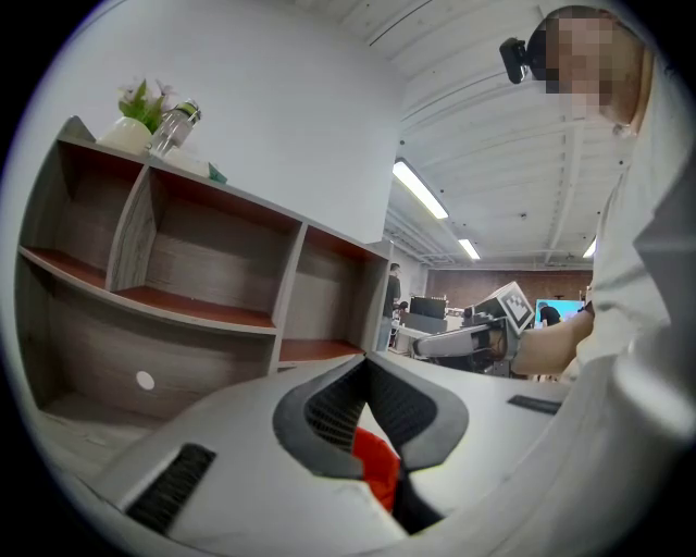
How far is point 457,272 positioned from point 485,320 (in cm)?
522.7

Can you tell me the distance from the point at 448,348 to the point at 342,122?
2.418 ft

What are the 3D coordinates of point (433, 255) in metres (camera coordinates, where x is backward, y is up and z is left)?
(-4.167, 0.539, -2.121)

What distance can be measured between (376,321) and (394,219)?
2864 millimetres

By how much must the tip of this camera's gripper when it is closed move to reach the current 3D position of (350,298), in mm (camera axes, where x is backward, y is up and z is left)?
(-402, -21, 20)

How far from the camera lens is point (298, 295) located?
418 millimetres

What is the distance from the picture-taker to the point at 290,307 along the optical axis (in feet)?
1.330

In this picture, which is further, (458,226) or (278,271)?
(458,226)

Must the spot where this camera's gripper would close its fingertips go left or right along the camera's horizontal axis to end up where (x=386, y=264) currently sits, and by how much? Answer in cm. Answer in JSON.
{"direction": "right", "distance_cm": 8.0}

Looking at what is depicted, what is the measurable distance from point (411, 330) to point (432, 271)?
3305mm

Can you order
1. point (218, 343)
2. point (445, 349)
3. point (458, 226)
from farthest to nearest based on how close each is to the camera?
1. point (458, 226)
2. point (218, 343)
3. point (445, 349)

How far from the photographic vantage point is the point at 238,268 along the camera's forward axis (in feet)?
1.066

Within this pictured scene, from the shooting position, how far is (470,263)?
420.0 centimetres

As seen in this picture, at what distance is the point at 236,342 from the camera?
1.036 ft

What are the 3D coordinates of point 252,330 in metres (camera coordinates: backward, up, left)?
(-0.242, -0.093, 0.171)

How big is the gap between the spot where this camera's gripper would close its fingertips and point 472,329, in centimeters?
15.6

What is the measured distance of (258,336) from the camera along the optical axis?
1.131 feet

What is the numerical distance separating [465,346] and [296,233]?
334 millimetres

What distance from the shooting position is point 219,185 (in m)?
0.199

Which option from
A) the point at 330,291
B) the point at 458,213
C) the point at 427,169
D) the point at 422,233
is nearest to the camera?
the point at 330,291

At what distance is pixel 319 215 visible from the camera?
44.5cm

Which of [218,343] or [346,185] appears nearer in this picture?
[218,343]

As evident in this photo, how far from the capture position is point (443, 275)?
4.794m

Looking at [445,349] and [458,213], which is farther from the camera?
[458,213]

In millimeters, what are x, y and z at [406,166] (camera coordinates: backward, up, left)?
(-1382, 1046, -496)

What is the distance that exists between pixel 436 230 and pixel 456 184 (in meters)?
1.320

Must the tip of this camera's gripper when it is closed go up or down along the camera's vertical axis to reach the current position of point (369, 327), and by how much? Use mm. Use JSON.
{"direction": "down", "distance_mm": 92}
